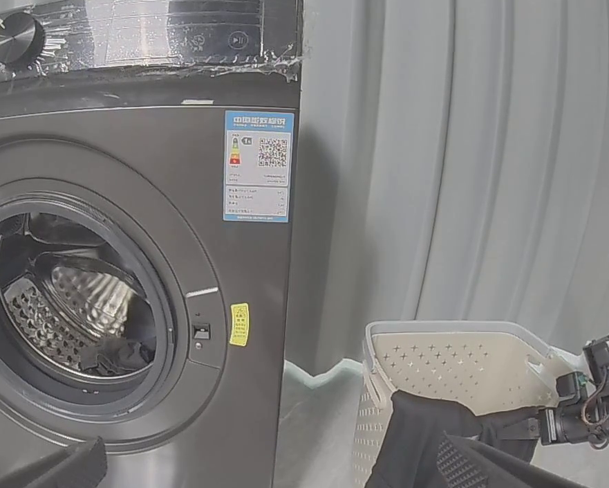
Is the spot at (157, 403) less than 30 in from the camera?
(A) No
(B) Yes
(B)
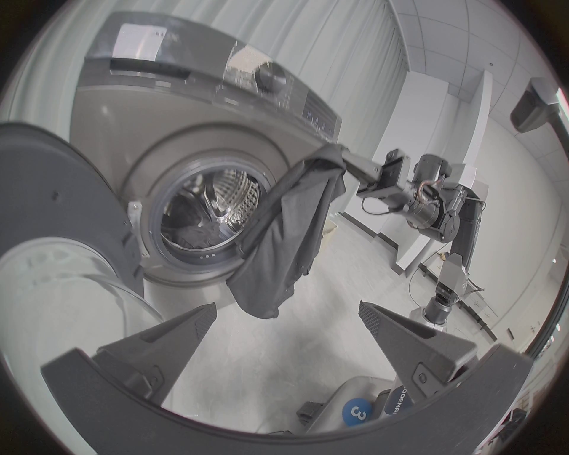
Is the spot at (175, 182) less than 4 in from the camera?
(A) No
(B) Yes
(A)
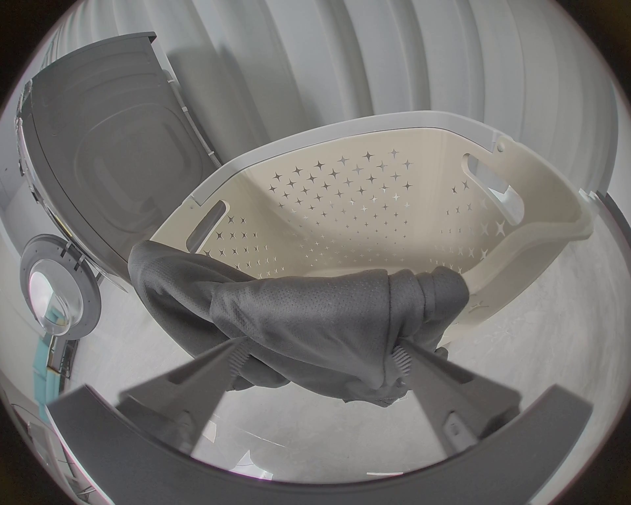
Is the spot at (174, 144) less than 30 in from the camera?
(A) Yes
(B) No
(A)
